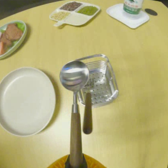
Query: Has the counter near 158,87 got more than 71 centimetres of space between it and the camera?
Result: nope
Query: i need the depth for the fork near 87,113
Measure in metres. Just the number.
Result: 0.186
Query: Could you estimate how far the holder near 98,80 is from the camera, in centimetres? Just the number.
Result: 33.9
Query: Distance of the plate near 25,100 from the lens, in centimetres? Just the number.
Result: 34.9
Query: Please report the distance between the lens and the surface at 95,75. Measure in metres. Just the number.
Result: 0.342
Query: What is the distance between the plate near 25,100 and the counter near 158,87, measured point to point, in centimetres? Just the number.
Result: 37.9
